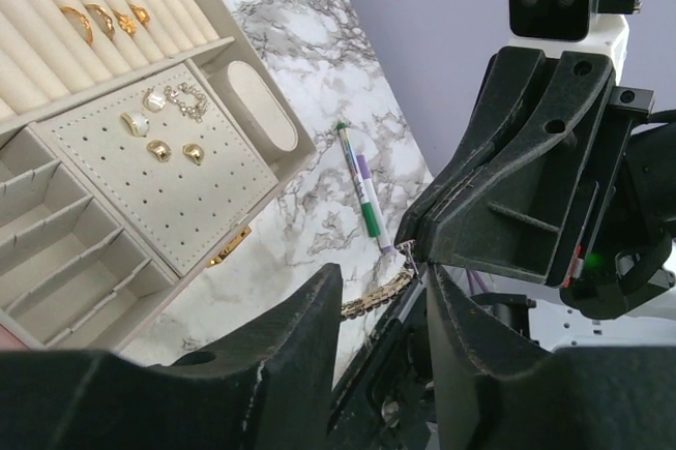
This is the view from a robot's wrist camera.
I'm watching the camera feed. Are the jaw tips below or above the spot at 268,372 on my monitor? above
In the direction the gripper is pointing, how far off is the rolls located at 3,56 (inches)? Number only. 4.2
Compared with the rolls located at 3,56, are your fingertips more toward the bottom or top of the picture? bottom
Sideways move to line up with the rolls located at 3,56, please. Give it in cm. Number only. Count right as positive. -17.7
